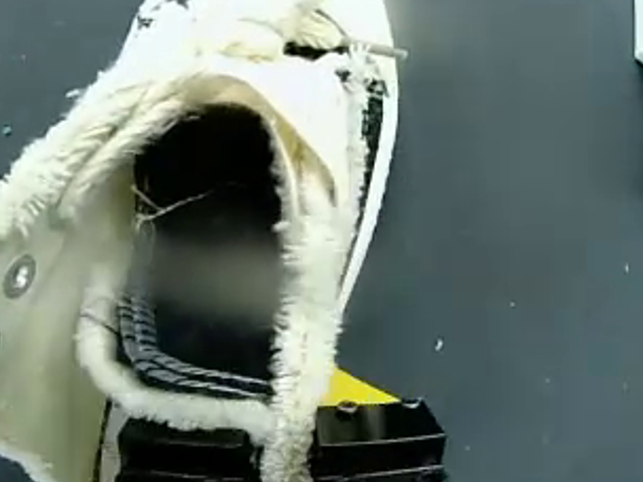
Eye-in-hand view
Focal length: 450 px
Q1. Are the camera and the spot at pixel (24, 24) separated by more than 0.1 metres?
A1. Yes.

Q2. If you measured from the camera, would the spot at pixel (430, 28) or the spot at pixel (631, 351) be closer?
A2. The spot at pixel (430, 28).

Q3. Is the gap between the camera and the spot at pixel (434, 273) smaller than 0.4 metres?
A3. Yes.

